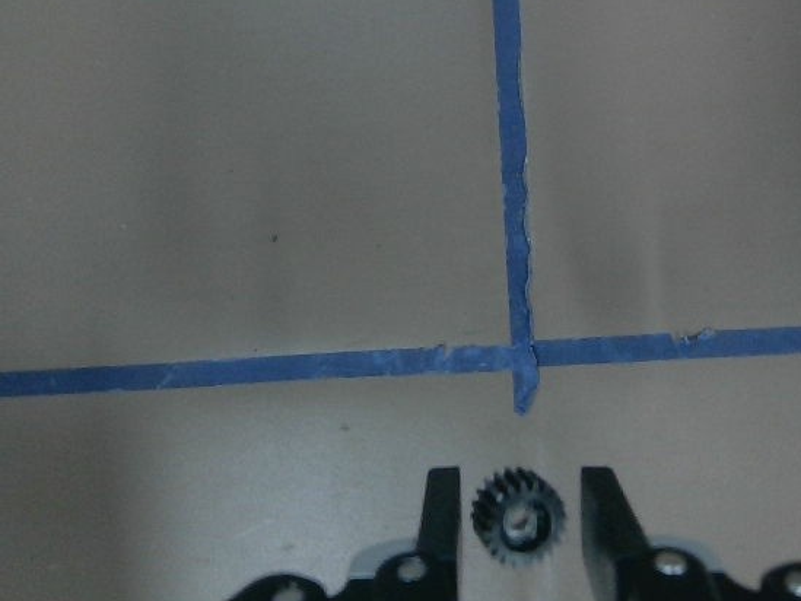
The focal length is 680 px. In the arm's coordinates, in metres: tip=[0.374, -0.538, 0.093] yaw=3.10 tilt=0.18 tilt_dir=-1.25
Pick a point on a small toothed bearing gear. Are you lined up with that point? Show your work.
Small toothed bearing gear: at (520, 515)
Spot straight below the gripper: (519, 509)
Gap right in the picture ~ 0.000 m
Gap up in the picture ~ 0.000 m
Picture right, in the arm's axes = (cos(yaw), sin(yaw)) = (cos(3.10), sin(3.10)) = (-0.999, 0.042)
Picture up, in the arm's axes = (-sin(yaw), cos(yaw)) = (-0.042, -0.999)
Move = gap right * picture right + gap up * picture up = 0.000 * (-0.999, 0.042) + 0.000 * (-0.042, -0.999) = (0.000, 0.000) m
Target = tip + move = (0.374, -0.538) + (0.000, 0.000) = (0.374, -0.538) m
Length of the move = sqrt(0.000**2 + 0.000**2) = 0.000 m
Lined up (within 0.02 m)? 0.000 < 0.02, so yes
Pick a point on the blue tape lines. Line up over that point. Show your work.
Blue tape lines: at (505, 133)
Spot straight below the gripper: (519, 509)
Gap right in the picture ~ -0.003 m
Gap up in the picture ~ 0.113 m
Picture right, in the arm's axes = (cos(yaw), sin(yaw)) = (cos(3.10), sin(3.10)) = (-0.999, 0.042)
Picture up, in the arm's axes = (-sin(yaw), cos(yaw)) = (-0.042, -0.999)
Move = gap right * picture right + gap up * picture up = -0.003 * (-0.999, 0.042) + 0.113 * (-0.042, -0.999) = (-0.002, -0.113) m
Target = tip + move = (0.374, -0.538) + (-0.002, -0.113) = (0.372, -0.651) m
Length of the move = sqrt((-0.002)**2 + (-0.113)**2) = 0.113 m
Lined up to begin with (within 0.02 m)? 0.113 >= 0.02, so no
